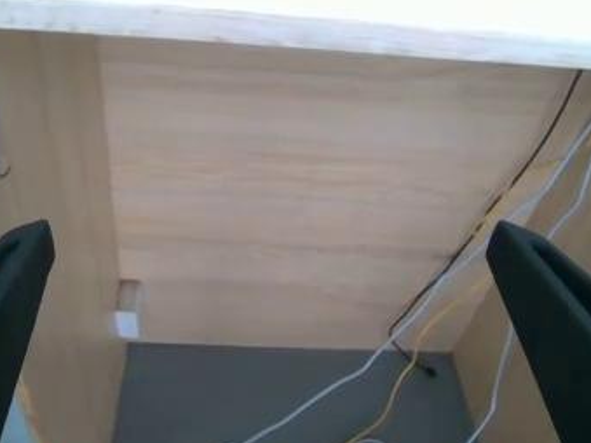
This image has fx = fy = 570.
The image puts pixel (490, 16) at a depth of 26.6 cm.
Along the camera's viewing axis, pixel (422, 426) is 119.9 cm out.
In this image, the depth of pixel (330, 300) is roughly 119.0 cm.
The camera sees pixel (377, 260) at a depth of 112.4 cm.
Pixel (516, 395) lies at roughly 109.6 cm from the camera.
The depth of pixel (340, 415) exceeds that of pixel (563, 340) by 106.1 cm.
